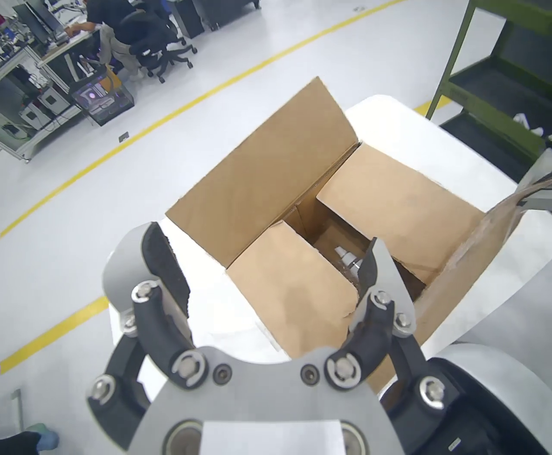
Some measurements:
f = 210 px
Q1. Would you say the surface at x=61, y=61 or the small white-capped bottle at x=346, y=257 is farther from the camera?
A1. The surface at x=61, y=61

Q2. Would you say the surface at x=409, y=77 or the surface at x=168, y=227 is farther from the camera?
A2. The surface at x=409, y=77

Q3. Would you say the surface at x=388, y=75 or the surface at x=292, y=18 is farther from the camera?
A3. The surface at x=292, y=18

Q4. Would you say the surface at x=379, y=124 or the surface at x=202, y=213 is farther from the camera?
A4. The surface at x=379, y=124

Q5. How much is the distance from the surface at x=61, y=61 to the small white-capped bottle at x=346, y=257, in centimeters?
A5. Approximately 327.1 centimeters

